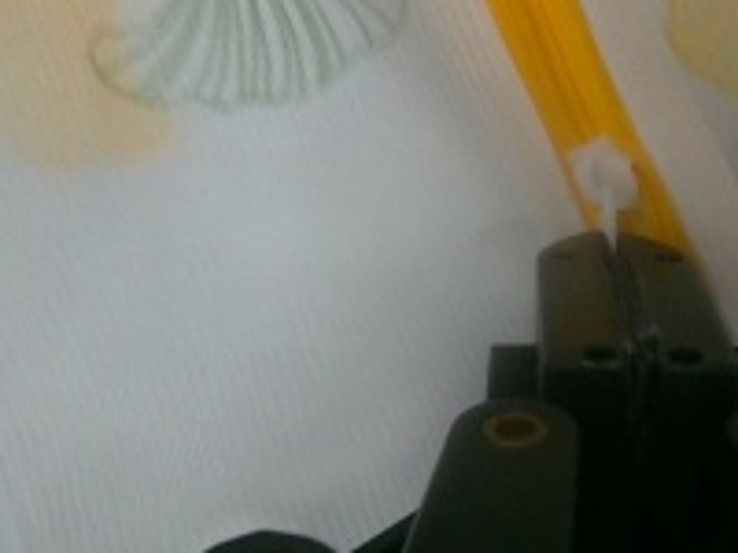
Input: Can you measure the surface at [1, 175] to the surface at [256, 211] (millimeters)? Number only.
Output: 37
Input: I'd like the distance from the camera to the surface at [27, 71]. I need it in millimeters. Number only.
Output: 128
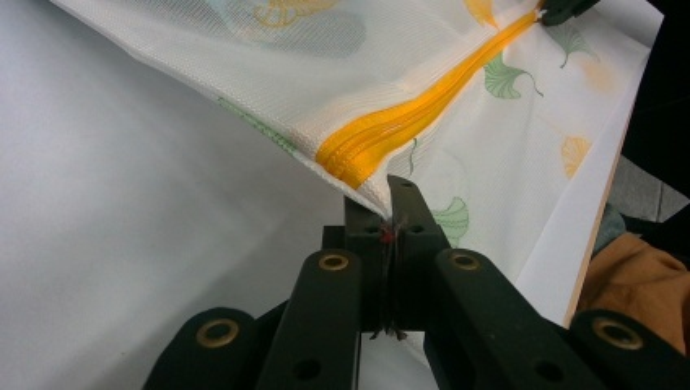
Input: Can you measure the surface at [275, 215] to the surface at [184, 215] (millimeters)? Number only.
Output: 31
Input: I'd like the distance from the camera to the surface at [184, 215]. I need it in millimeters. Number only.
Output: 120
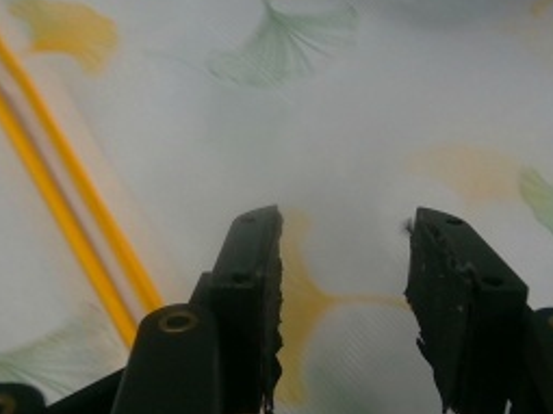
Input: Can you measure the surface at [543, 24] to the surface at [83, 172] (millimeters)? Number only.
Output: 202
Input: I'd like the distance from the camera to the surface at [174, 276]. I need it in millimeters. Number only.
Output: 151
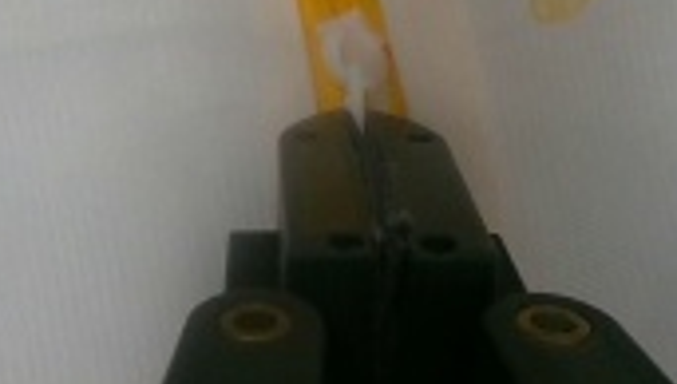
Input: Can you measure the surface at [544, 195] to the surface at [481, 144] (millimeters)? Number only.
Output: 13
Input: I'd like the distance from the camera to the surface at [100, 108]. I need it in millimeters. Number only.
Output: 112
